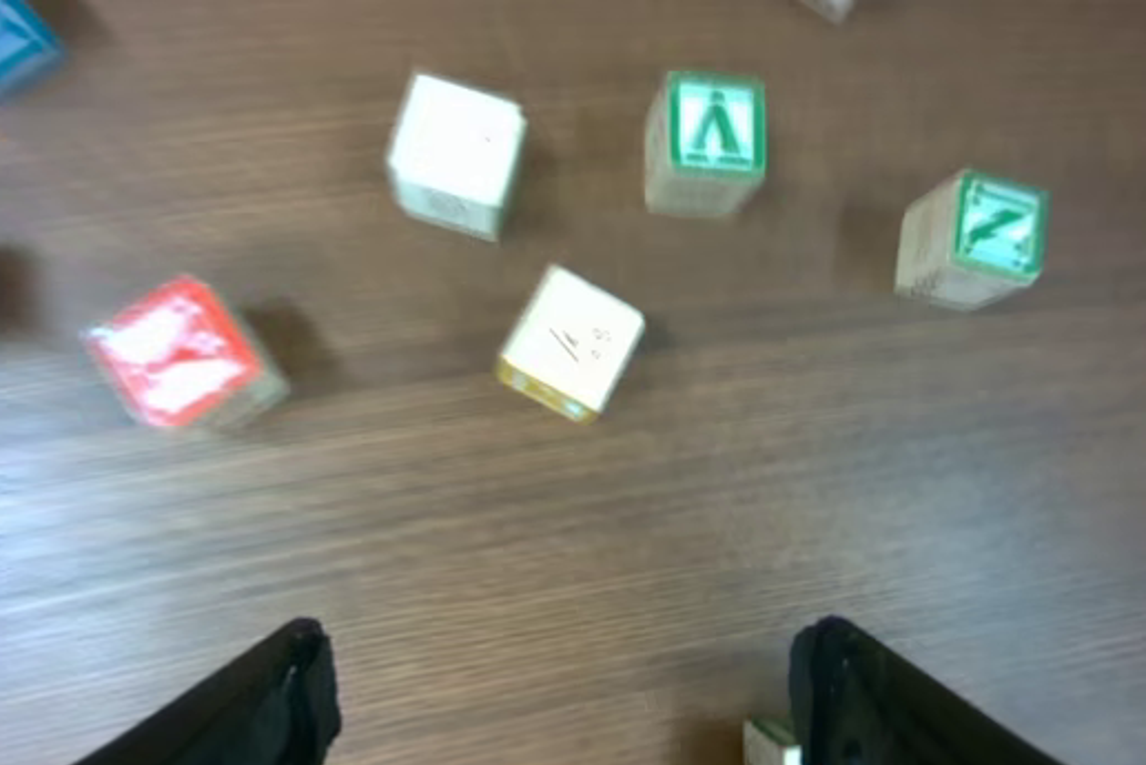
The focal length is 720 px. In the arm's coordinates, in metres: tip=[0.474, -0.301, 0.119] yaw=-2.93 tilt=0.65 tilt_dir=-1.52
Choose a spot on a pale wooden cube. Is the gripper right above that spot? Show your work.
Pale wooden cube: pixel (453, 156)
Where the gripper would land: (520, 589)
Offset right in the picture ≈ -0.023 m
Offset up in the picture ≈ 0.120 m
Picture right, in the arm's axes = (cos(yaw), sin(yaw)) = (cos(-2.93), sin(-2.93)) = (-0.978, -0.210)
Picture up, in the arm's axes = (-sin(yaw), cos(yaw)) = (0.210, -0.978)
Move = offset right × picture right + offset up × picture up = -0.023 × (-0.978, -0.210) + 0.120 × (0.210, -0.978) = (0.048, -0.113) m
New position = tip + move = (0.474, -0.301) + (0.048, -0.113) = (0.522, -0.414) m
Length of the move = √(0.048² + (-0.113)²) = 0.123 m
Lined up (within 0.02 m)? 0.123 ≥ 0.02, so no
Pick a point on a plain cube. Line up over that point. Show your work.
Plain cube: pixel (577, 333)
Where the gripper would land: (520, 589)
Offset right in the picture ≈ 0.012 m
Offset up in the picture ≈ 0.071 m
Picture right, in the arm's axes = (cos(yaw), sin(yaw)) = (cos(-2.93), sin(-2.93)) = (-0.978, -0.210)
Picture up, in the arm's axes = (-sin(yaw), cos(yaw)) = (0.210, -0.978)
Move = offset right × picture right + offset up × picture up = 0.012 × (-0.978, -0.210) + 0.071 × (0.210, -0.978) = (0.003, -0.072) m
New position = tip + move = (0.474, -0.301) + (0.003, -0.072) = (0.477, -0.373) m
Length of the move = √(0.003² + (-0.072)²) = 0.072 m
Lined up before the move (within 0.02 m)? 0.072 ≥ 0.02, so no
